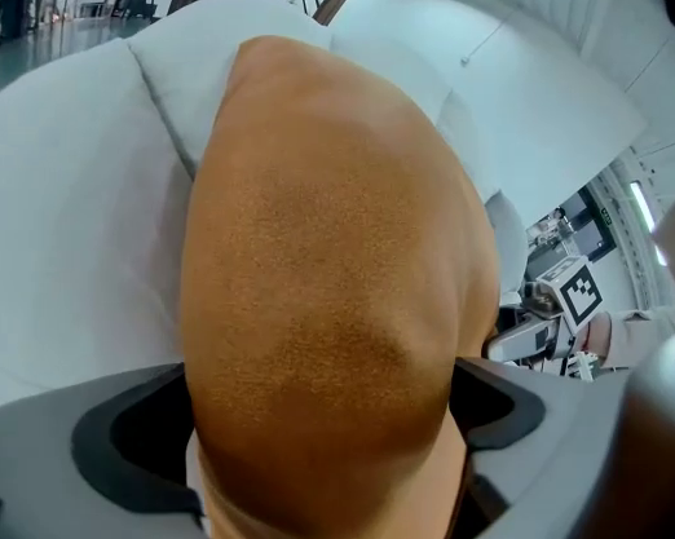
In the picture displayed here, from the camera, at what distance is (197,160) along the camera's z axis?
12.6cm

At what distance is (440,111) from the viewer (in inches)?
10.69

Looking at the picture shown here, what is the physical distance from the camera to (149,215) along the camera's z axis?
9.4 cm

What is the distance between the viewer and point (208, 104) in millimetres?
105

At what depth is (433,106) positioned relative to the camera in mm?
262

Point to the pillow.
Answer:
(329, 265)

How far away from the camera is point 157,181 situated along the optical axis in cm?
9.9

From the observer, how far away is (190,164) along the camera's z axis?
12.5cm

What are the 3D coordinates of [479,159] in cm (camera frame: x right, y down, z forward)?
(28.2, -21.7, 31.1)

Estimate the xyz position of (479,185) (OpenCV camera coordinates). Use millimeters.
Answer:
(286, -169, 329)

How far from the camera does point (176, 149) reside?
0.113m
